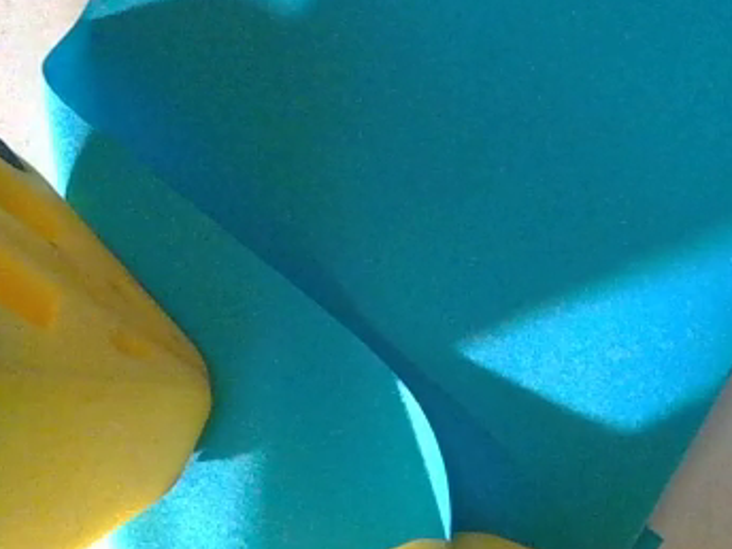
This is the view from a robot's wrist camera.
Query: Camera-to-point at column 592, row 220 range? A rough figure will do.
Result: about 9 cm
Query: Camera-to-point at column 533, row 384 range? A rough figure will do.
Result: about 9 cm
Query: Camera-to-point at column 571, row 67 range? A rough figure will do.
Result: about 9 cm
